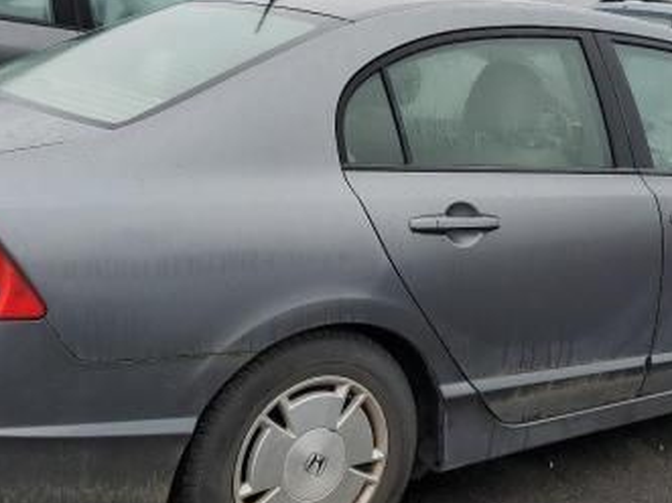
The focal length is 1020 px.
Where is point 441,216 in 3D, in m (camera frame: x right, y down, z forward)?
(0.28, -0.09, 2.67)

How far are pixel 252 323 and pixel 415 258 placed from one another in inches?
18.9

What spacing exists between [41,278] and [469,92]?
4.37ft

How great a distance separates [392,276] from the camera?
2.57 metres

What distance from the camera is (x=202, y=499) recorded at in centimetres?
246

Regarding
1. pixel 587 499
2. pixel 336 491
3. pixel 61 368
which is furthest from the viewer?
pixel 587 499

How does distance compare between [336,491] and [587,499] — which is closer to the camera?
[336,491]

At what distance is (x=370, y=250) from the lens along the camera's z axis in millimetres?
2535

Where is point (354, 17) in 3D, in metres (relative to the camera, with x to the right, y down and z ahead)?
(0.05, -0.65, 2.82)

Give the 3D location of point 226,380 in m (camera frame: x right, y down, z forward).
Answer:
(-0.25, 0.30, 2.39)

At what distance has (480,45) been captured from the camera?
294cm

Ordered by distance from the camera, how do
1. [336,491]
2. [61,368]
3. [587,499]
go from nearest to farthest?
[61,368], [336,491], [587,499]

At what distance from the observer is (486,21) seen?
297 cm

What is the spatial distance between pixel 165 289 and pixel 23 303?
296mm

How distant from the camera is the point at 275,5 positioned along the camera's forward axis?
311 cm

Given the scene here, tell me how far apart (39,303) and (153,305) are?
0.24 meters

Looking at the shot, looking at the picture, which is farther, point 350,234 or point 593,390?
point 593,390

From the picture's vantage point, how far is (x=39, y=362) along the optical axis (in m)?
2.19

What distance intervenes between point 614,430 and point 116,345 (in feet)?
6.98

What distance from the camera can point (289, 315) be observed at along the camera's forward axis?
7.92ft

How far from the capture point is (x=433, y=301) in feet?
8.69

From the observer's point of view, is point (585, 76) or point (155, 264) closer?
point (155, 264)

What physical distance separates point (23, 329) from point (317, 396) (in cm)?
74
